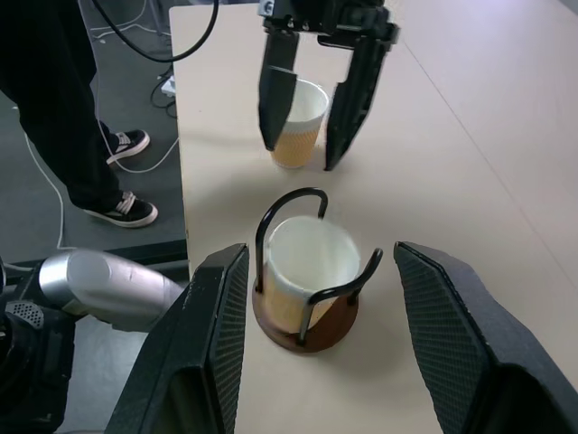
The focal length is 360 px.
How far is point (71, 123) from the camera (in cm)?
90.4
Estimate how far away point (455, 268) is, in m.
0.08
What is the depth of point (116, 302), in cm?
49.9
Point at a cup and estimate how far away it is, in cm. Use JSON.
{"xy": [295, 144], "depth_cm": 40.8}
